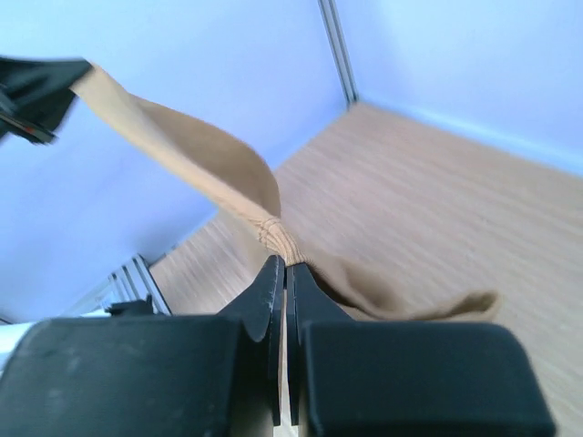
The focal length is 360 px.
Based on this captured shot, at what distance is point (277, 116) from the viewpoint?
940mm

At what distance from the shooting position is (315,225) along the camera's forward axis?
739mm

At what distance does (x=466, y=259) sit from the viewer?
57.7 centimetres

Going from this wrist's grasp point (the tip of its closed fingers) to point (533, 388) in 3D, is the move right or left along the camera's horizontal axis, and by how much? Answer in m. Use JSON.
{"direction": "right", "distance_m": 0.024}

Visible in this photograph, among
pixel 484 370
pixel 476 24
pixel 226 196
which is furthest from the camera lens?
pixel 476 24

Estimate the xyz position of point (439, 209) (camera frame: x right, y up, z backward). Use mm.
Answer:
(270, 15, -654)

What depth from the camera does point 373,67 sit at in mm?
888

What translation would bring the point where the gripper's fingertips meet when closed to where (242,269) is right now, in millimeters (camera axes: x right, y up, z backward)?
(-100, -88, -583)

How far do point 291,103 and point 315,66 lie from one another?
116 millimetres

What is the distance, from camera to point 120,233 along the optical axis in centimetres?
84.3

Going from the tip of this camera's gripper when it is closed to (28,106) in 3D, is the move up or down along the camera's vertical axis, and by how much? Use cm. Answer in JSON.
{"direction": "up", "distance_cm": 12.0}

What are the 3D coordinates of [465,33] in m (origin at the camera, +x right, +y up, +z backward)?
(0.310, 0.333, -0.636)

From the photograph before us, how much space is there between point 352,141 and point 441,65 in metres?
0.249

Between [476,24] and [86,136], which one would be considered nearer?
[476,24]

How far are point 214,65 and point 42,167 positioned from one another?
407mm

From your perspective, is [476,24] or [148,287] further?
[148,287]

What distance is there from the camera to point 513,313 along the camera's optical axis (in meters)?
0.502

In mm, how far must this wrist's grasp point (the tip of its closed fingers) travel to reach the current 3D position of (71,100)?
329

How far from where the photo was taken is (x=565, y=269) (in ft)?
1.687

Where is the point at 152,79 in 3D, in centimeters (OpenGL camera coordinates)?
(-28.7, 28.3, -72.5)

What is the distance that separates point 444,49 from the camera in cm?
69.0

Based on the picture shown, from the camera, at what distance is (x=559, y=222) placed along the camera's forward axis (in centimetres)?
56.0

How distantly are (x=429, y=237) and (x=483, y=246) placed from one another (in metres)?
0.086

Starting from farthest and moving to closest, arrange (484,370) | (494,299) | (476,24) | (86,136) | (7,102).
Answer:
(86,136), (476,24), (494,299), (7,102), (484,370)

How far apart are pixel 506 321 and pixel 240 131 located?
2.273 feet

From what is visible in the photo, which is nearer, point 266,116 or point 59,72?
point 59,72

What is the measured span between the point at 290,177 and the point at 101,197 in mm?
425
